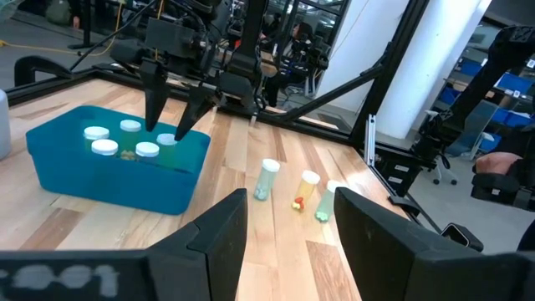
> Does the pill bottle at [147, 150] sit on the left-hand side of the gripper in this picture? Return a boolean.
true
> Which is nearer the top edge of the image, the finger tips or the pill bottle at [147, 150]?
the pill bottle at [147, 150]
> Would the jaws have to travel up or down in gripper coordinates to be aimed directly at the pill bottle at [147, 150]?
down
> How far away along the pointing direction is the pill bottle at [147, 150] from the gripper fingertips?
0.219 m
